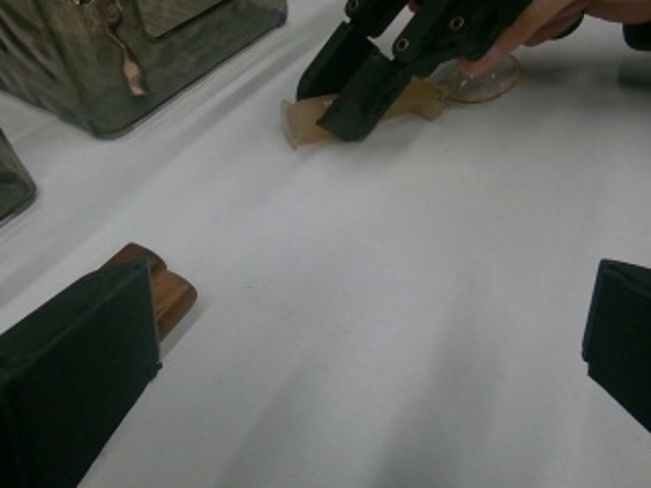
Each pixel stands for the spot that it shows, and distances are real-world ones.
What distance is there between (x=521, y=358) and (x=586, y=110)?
164mm

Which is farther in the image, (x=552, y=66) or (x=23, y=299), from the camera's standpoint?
(x=552, y=66)

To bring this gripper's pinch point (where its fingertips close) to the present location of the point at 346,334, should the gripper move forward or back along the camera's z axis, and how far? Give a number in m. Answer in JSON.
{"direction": "forward", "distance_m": 0.035}

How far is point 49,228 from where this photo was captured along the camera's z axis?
0.170 meters

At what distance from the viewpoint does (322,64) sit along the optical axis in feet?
0.655

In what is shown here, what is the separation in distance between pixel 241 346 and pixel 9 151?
0.113 m

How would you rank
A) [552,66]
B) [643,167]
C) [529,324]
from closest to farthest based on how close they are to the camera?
[529,324]
[643,167]
[552,66]

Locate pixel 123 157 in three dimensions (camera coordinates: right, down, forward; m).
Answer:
(-0.090, -0.038, 0.197)

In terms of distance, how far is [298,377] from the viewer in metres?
0.138

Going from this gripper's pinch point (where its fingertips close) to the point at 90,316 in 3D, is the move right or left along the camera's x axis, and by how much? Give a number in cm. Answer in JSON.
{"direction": "left", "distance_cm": 4.5}

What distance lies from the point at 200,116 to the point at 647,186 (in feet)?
0.706

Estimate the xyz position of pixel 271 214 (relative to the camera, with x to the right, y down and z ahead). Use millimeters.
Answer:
(-22, -12, 180)

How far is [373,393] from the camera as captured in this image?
0.446 feet

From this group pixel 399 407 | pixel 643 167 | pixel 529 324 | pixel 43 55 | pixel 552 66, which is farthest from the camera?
pixel 552 66

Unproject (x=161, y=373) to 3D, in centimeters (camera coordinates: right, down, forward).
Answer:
(-5.1, 4.0, 13.7)

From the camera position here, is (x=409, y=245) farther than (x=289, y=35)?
No

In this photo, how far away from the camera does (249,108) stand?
8.79 inches

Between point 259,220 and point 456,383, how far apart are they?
95 millimetres

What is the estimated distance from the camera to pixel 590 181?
0.663 ft

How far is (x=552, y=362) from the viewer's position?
145 mm

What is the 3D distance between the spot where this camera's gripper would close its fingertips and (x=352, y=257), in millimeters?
55

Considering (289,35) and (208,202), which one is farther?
(289,35)

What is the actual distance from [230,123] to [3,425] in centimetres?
18.4

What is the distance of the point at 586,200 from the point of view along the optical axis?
0.194 m

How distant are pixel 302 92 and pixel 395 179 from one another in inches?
2.34

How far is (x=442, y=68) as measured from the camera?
0.248 meters

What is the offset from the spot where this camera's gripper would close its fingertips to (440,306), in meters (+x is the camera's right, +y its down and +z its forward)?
(0.030, 0.015, 0.044)
